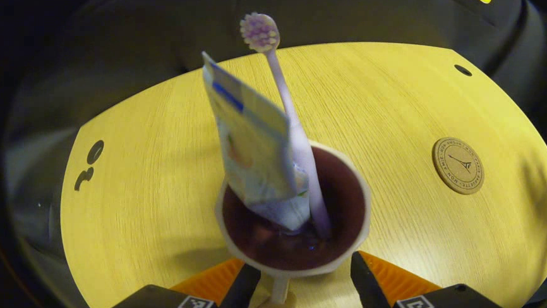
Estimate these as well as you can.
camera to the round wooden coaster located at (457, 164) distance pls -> That's 18.3 cm.
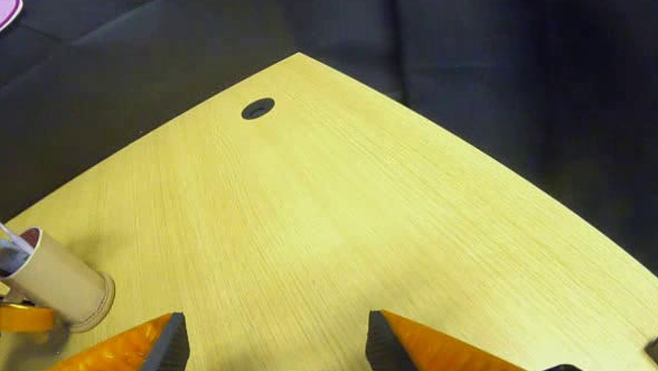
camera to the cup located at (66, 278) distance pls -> That's 27.0 cm.
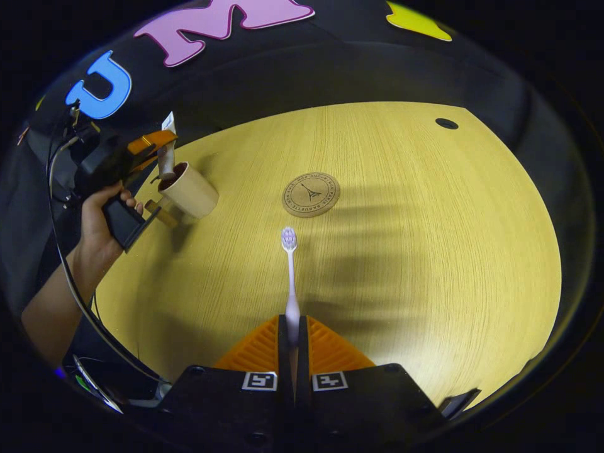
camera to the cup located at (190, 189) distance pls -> That's 30.9 cm.
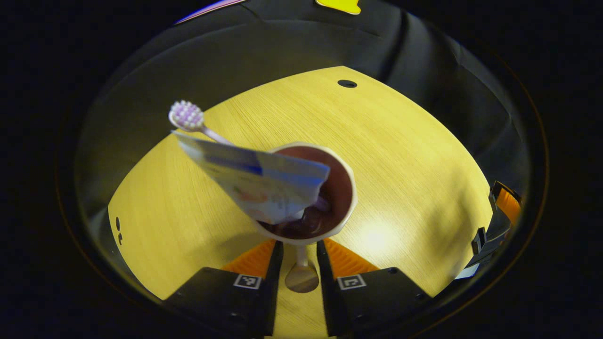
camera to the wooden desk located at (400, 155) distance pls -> That's 21.0 cm.
